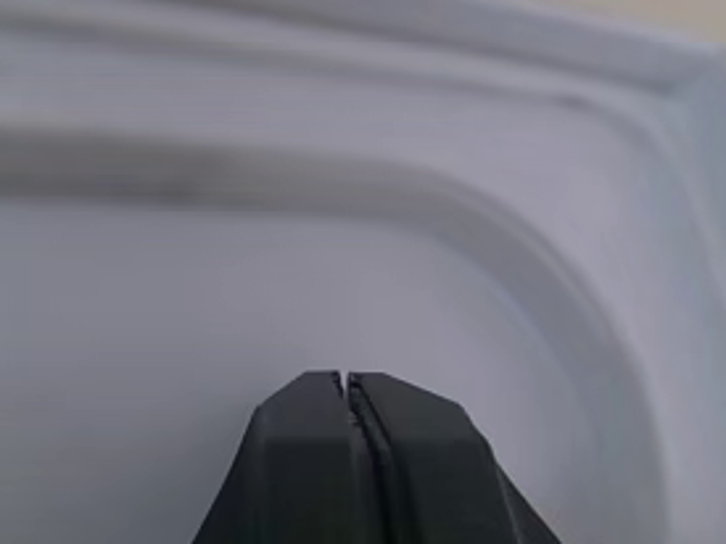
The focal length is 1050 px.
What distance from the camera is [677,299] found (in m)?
0.136

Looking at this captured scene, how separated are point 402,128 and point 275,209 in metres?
0.021

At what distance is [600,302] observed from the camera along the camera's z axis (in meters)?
0.127

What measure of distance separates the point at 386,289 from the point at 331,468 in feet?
0.141

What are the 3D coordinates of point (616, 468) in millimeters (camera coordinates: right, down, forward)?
(29, 23, 123)

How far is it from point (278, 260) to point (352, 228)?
1.0 cm

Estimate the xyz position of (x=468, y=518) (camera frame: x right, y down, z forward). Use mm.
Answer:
(7, 16, 68)

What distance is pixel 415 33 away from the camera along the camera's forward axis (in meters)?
0.130

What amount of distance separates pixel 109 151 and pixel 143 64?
0.011 meters

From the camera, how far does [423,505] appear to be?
0.226 feet

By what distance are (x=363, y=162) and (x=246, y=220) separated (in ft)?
0.054

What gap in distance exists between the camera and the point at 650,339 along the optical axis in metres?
0.129

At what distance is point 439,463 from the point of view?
7.3 centimetres

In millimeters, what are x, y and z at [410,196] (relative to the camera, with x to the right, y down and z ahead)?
(5, -8, 118)

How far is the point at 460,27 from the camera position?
13.4cm

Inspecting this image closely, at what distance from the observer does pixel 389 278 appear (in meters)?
0.113

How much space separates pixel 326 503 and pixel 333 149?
52 millimetres

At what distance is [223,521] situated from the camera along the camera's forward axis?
69 mm
